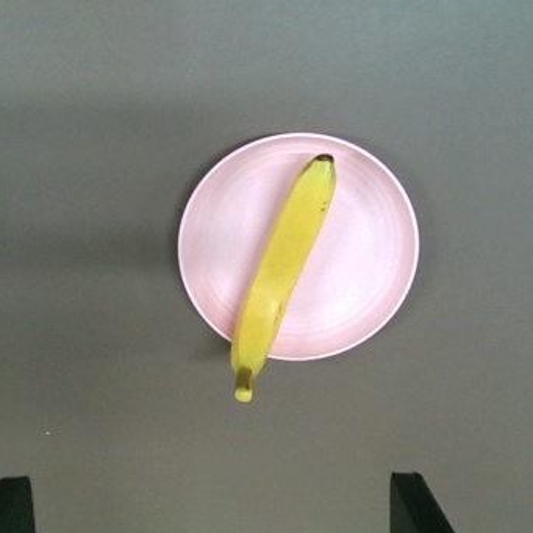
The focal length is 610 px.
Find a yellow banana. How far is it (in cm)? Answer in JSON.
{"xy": [279, 271], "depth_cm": 49.4}
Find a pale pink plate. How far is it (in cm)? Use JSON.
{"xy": [366, 246], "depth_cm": 51.2}
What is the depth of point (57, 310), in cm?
54.7
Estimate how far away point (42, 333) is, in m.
0.556
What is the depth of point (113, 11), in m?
0.459
